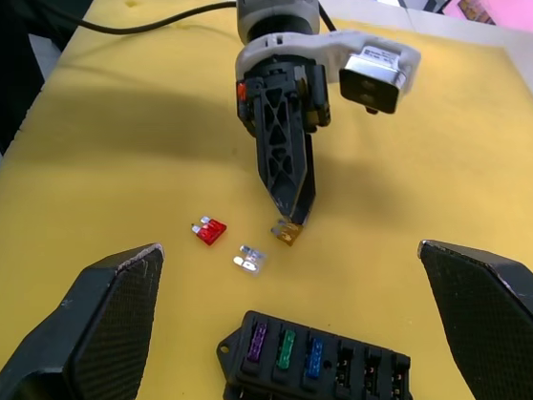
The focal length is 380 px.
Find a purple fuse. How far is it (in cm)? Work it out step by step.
Pixel: (262, 327)
Edges: (251, 361), (262, 323)
Size in pixels = √((262 - 251)² + (361 - 323)²) = 40 px
True size ≈ 2.1 cm
Depth = focal length · true size / size in pixels = 380 · 2.1 / 40 = 19.9 cm
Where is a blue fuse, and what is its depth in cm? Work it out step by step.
Pixel: (312, 370)
Edges: (311, 378), (318, 338)
Size in pixels = √((318 - 311)² + (378 - 338)²) = 41 px
True size ≈ 2.0 cm
Depth = focal length · true size / size in pixels = 380 · 2.0 / 41 = 18.5 cm
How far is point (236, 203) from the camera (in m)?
0.266
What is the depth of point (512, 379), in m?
0.067
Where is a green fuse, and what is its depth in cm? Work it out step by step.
Pixel: (283, 364)
Edges: (282, 368), (290, 330)
Size in pixels = √((290 - 282)² + (368 - 330)²) = 39 px
True size ≈ 2.0 cm
Depth = focal length · true size / size in pixels = 380 · 2.0 / 39 = 19.5 cm
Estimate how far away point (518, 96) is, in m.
0.434
